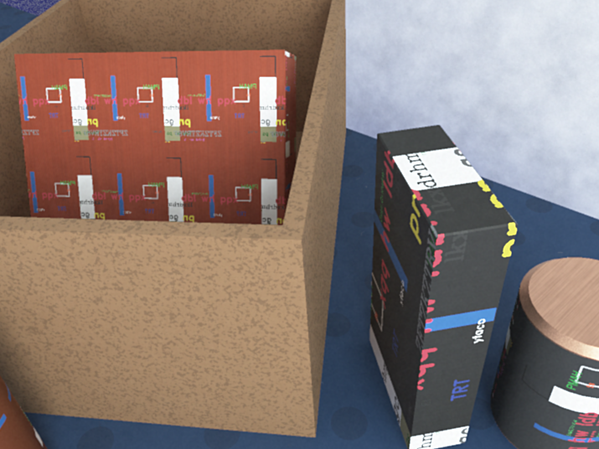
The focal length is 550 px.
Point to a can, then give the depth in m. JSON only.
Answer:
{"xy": [564, 363], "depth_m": 0.284}

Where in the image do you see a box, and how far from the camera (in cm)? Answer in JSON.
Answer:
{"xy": [159, 135], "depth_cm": 42.4}

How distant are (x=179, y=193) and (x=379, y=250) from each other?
0.567 ft

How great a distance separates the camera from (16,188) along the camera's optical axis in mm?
500

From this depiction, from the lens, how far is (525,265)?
1.552 feet

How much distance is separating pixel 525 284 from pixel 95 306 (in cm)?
23.9

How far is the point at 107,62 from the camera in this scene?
41.6 cm

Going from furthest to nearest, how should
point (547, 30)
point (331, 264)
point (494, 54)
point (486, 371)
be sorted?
point (494, 54)
point (547, 30)
point (331, 264)
point (486, 371)

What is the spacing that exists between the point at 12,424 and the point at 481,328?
256 mm

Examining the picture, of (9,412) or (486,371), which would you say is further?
(486,371)

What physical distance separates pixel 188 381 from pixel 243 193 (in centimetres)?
15.0

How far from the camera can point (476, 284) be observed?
26.1 centimetres

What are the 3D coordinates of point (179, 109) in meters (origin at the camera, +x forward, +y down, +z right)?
(0.417, -0.088, -0.091)

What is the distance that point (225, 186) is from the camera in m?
0.426

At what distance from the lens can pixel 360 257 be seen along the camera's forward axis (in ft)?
1.614

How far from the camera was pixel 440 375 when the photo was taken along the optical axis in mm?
303

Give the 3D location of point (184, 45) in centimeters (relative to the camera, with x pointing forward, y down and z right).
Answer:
(61.2, -20.0, -12.9)

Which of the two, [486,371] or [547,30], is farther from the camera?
[547,30]

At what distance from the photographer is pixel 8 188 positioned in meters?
0.489
